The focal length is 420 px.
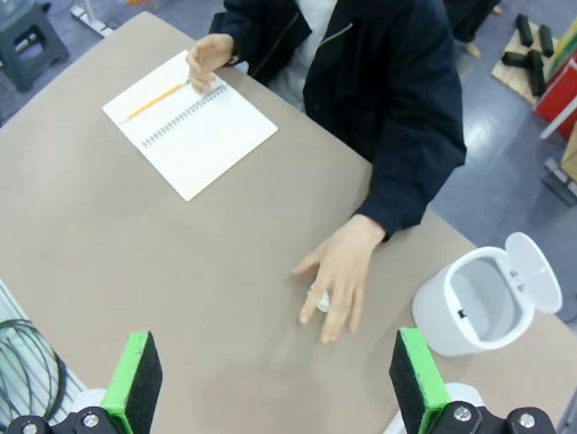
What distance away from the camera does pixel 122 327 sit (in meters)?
0.596

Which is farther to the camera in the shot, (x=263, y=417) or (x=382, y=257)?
(x=382, y=257)

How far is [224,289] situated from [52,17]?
2.313m

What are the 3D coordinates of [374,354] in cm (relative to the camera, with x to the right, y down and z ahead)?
(12.9, 20.6, 59.9)

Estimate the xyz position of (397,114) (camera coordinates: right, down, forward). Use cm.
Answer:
(18.2, -17.5, 67.8)

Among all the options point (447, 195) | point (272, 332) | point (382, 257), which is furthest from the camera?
point (447, 195)

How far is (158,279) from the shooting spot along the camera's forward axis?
2.059ft

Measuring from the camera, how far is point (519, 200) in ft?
5.696

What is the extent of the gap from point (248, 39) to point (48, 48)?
1590 millimetres

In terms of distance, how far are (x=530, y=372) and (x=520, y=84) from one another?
6.466 feet

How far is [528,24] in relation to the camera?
7.095 feet

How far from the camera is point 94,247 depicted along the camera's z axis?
64.2 centimetres

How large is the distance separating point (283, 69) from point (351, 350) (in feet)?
2.057

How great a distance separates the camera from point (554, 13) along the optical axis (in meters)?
2.378

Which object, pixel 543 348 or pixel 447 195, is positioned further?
pixel 447 195

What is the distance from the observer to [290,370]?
58.5 cm

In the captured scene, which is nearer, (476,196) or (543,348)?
(543,348)

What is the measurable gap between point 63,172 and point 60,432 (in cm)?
71.6

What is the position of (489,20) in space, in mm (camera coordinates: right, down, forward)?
(1242, -1267, 2232)

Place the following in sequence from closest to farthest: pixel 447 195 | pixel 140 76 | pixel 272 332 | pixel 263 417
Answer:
pixel 263 417 < pixel 272 332 < pixel 140 76 < pixel 447 195

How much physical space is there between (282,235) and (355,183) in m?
0.157

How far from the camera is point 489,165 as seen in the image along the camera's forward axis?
1.797 m

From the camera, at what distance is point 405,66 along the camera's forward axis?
65.0cm
